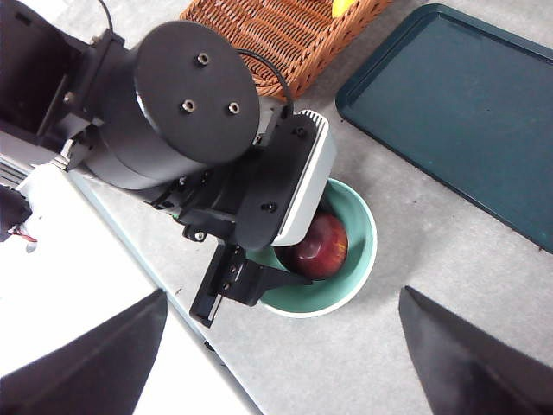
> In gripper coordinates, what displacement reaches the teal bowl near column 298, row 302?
1.1 centimetres to the right, 10.8 centimetres down, 15.2 centimetres forward
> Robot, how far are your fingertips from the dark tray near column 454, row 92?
33.8 centimetres
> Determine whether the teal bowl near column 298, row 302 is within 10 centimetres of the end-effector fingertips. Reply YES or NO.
NO
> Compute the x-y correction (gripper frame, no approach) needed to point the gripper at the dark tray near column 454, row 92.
16.6 centimetres to the right, 3.7 centimetres up
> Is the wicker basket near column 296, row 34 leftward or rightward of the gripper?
right
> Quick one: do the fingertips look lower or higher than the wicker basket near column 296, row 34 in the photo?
lower
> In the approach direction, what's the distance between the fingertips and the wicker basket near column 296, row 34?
40.7 centimetres
